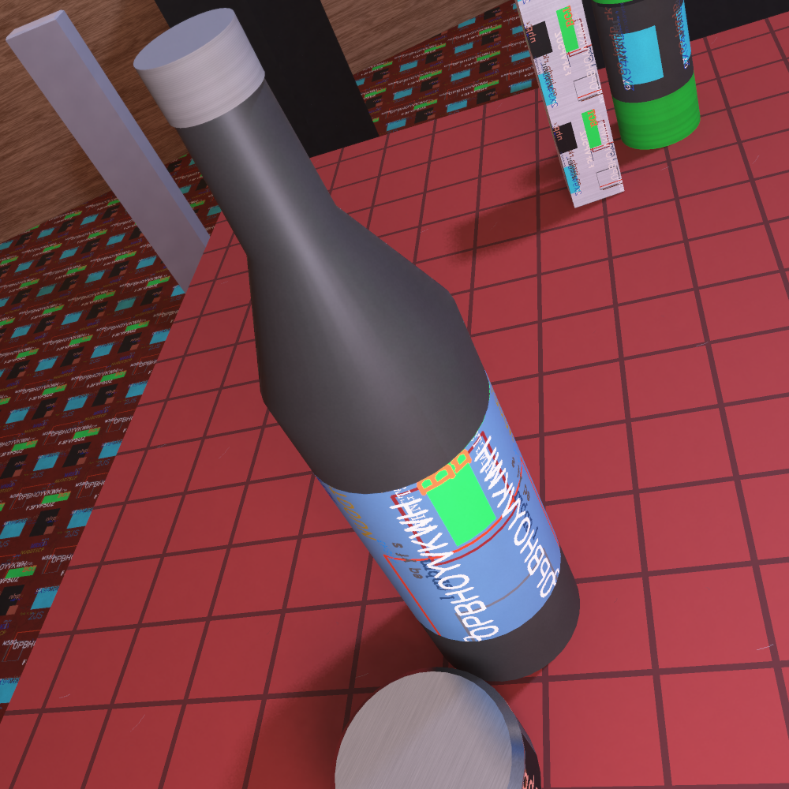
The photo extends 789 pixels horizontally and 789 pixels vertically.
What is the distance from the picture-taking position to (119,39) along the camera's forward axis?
117.23 inches

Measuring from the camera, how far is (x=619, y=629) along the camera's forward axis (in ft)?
1.265

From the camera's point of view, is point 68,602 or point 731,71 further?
point 731,71

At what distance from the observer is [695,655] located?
1.197ft

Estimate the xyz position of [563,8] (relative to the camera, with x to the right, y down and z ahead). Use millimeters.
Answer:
(105, -241, 520)

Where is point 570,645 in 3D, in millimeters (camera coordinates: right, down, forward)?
(82, 117, 389)

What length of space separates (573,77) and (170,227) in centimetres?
163.9

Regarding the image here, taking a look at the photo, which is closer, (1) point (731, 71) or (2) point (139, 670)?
(2) point (139, 670)

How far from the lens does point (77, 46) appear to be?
5.692 feet

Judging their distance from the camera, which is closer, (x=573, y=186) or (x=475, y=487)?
(x=475, y=487)

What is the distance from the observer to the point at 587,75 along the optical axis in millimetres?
550

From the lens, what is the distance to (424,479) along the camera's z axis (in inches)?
11.38

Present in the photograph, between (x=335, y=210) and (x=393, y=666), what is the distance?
25.1 cm

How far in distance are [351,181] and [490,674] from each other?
1.700ft

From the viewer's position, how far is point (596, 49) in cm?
188.8

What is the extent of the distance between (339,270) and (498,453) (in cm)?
9.9

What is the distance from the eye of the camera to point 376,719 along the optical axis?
0.361 m

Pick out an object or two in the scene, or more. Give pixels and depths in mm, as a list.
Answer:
- bottle [371, 372]: 261 mm
